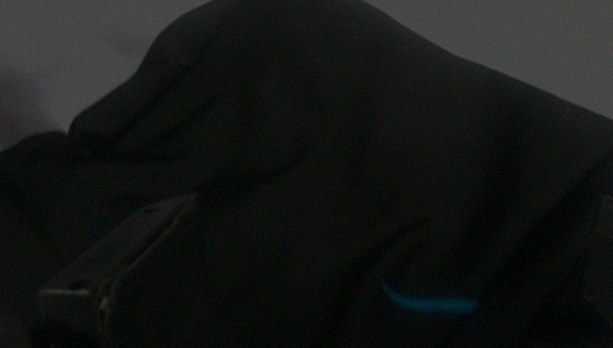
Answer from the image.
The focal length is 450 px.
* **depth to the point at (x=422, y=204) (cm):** 16.0
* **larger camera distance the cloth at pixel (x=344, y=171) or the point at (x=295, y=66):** point at (x=295, y=66)
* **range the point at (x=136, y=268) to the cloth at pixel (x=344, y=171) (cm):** 11.4
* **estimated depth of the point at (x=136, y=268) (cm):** 6.9
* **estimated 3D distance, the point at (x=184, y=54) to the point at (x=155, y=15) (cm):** 9.7
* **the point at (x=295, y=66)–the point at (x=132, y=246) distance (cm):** 15.0
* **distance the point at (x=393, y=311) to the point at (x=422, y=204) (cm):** 4.1
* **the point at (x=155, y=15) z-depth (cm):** 29.2
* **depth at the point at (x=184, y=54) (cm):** 21.5
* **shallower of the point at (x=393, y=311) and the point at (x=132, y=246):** point at (x=132, y=246)
